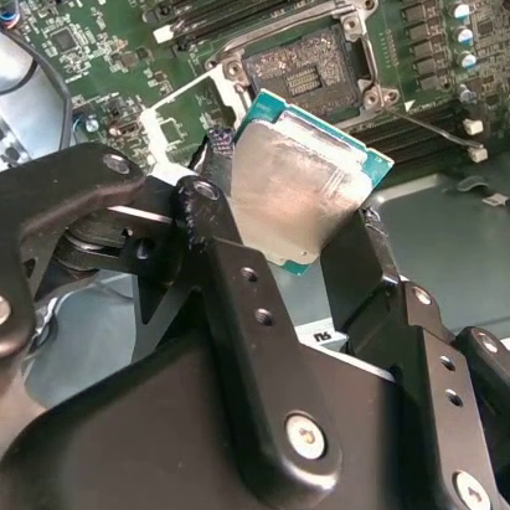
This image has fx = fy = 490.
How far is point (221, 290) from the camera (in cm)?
8.1
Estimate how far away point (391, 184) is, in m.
0.332
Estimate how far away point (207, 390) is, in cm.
7.0
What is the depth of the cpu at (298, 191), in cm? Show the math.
Actual size: about 3.9 cm
Endpoints: (232, 153), (344, 217)
Apparent size = sqrt((344 - 232)^2 + (217 - 153)^2) = 129 px
Depth = focal length * actual size / apparent size = 490 * 3.9 / 129 = 14.8 cm
